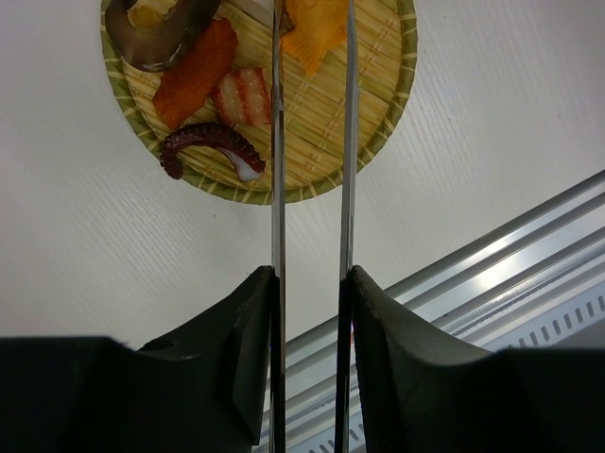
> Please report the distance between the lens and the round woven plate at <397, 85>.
227 mm
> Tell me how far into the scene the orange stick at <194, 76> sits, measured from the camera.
200 mm
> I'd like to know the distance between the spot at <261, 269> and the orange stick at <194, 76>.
122 mm
